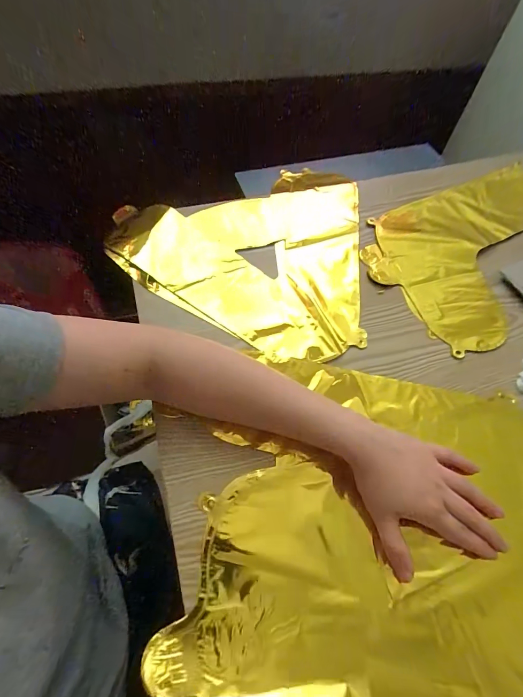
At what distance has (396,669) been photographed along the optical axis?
0.809ft

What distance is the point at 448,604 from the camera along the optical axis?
271 mm

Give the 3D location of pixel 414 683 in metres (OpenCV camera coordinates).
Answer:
(0.113, 0.248, 0.243)

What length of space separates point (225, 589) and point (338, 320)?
297 mm

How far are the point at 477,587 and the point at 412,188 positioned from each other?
0.556 meters

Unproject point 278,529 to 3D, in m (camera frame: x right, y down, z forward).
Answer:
(0.015, 0.162, 0.293)

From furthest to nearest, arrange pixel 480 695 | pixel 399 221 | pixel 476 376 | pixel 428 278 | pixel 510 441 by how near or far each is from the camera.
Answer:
pixel 399 221 → pixel 428 278 → pixel 476 376 → pixel 510 441 → pixel 480 695

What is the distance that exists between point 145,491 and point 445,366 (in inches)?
16.56

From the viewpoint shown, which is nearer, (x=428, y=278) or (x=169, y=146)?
(x=169, y=146)

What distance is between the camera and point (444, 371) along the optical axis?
384 millimetres

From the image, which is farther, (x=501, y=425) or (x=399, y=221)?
(x=399, y=221)

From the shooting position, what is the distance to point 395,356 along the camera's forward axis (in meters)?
0.393

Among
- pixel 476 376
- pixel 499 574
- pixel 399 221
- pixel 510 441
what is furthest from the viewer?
pixel 399 221

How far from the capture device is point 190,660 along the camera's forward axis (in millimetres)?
235

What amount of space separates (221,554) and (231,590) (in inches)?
1.07

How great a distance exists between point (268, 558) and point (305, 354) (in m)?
0.207

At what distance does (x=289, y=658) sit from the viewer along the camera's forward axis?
0.796 feet

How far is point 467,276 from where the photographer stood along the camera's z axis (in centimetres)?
46.4

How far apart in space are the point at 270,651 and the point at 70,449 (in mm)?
666

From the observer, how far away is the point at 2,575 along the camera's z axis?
218 millimetres

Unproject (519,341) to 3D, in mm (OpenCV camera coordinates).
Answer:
(317, -8, 404)

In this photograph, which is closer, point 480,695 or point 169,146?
point 480,695

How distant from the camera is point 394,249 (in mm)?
480
